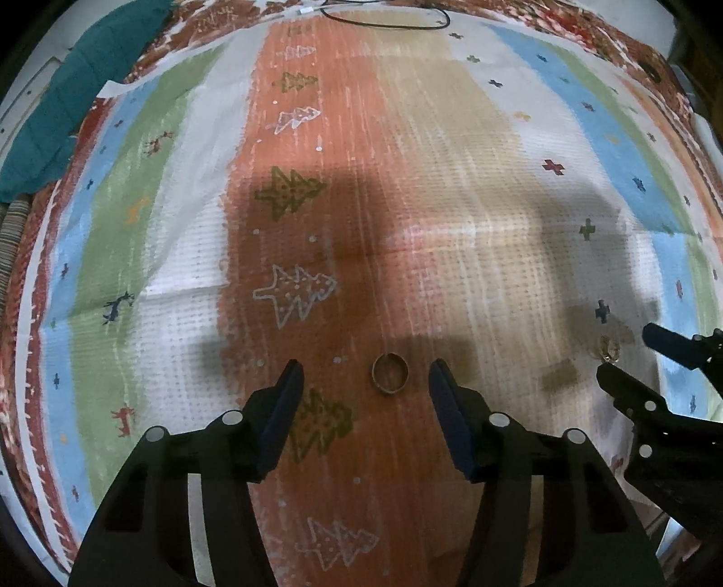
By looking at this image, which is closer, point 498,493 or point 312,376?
point 498,493

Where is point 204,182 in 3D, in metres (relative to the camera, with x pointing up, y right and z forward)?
(0.081, -0.113, 0.158)

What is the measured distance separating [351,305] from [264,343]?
0.048 m

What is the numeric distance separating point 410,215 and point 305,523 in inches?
6.86

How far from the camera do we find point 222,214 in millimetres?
150

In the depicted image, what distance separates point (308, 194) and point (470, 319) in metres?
0.115

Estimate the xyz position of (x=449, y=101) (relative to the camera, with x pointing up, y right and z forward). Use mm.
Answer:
(158, 67, 176)

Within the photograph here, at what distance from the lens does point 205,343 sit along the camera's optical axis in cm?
13.0

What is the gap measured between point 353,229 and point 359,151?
0.193 ft

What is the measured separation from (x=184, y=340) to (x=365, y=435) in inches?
4.33

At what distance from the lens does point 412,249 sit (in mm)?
144

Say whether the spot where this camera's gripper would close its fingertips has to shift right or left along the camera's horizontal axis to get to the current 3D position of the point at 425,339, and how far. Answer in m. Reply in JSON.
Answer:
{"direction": "right", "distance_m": 0.029}

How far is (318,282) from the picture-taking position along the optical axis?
5.49 inches

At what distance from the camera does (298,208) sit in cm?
15.1

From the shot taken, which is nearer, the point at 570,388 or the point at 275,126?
the point at 570,388

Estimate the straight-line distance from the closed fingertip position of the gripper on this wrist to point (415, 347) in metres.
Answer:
0.027

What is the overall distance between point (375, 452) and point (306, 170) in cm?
16.4

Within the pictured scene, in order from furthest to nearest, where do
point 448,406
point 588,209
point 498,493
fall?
point 588,209
point 448,406
point 498,493

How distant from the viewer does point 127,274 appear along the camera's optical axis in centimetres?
14.3

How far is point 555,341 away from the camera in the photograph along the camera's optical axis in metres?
0.131

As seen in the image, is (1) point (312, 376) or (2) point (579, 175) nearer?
(1) point (312, 376)

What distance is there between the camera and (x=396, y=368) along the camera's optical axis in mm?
129

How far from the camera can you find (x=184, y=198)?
15.6 cm

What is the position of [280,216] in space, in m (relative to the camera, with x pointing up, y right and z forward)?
(0.047, -0.049, 0.149)

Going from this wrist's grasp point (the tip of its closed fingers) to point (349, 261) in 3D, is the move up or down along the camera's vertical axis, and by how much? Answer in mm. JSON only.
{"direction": "up", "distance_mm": 54}

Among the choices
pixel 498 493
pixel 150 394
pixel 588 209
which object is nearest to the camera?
pixel 498 493

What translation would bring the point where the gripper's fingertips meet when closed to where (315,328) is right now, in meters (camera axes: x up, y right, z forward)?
(0.020, -0.025, 0.003)
